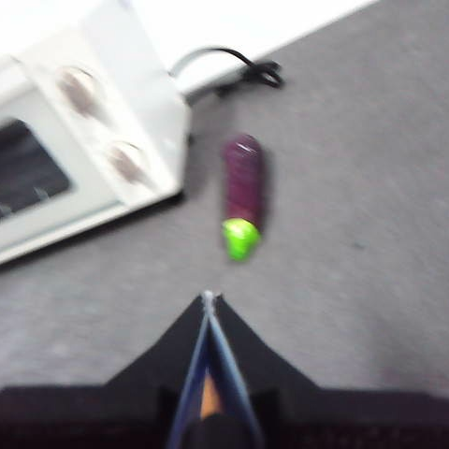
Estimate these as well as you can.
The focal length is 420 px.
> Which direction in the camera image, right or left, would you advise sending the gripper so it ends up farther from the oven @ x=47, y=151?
right
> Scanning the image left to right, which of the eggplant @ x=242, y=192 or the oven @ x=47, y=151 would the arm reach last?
the eggplant
